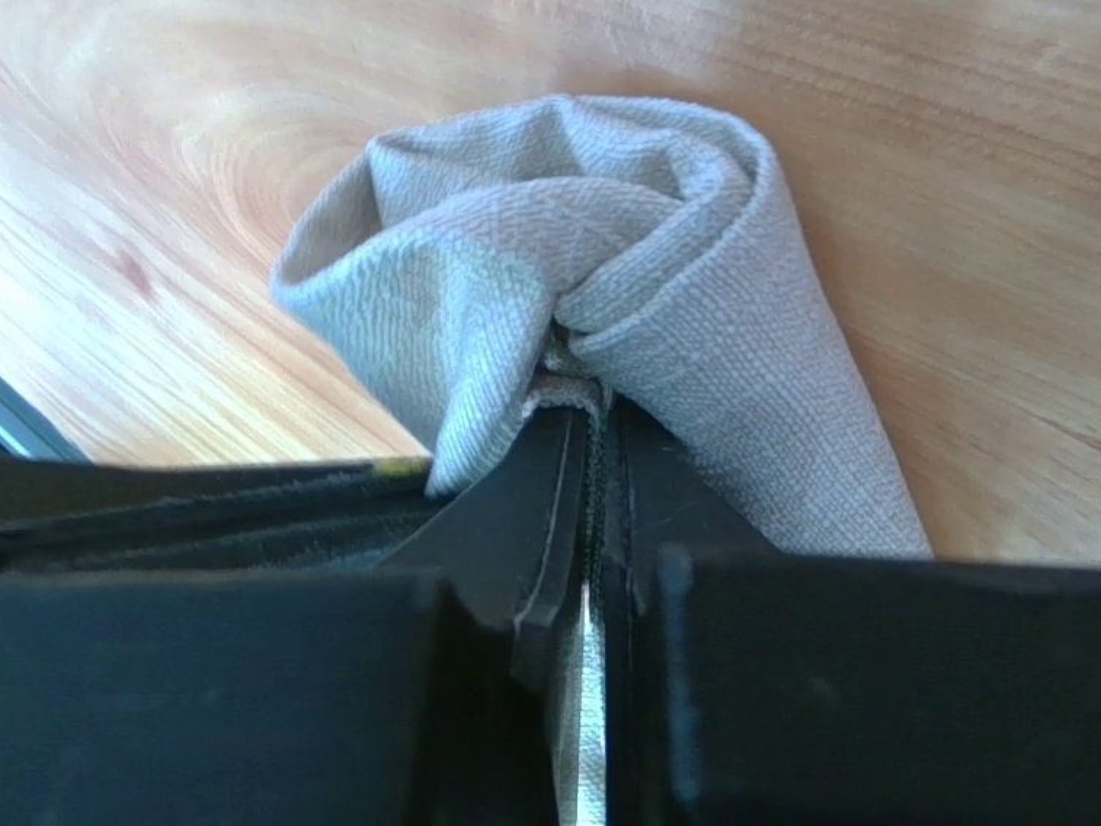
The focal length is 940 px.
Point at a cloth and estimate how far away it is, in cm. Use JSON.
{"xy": [551, 246], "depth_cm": 11.7}
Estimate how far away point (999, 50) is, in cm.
10.4
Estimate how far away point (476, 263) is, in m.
0.12
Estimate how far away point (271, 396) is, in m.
0.25
